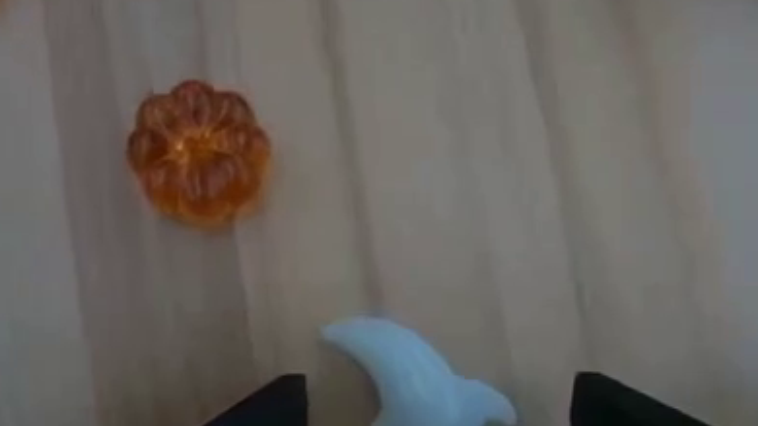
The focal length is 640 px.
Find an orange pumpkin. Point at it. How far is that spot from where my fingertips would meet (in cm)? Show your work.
Where the fingertips would meet: at (439, 400), depth ≈ 10.9 cm
Orange pumpkin: at (197, 146), depth ≈ 10.5 cm
Forward = object depth - fingertip depth = 10.5 - 10.9 = -0.4 cm
Right of the fingertips ≈ -4.0 cm
Down from the fingertips ≈ -4.3 cm
Distance = sqrt(forward^2 + right^2 + down^2) = sqrt((-0.4)^2 + (-4.0)^2 + (-4.3)^2) = 5.9 cm
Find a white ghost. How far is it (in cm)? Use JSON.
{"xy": [416, 409], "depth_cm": 11.2}
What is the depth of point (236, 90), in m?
0.116
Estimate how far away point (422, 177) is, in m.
0.120
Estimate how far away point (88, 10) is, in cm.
11.4
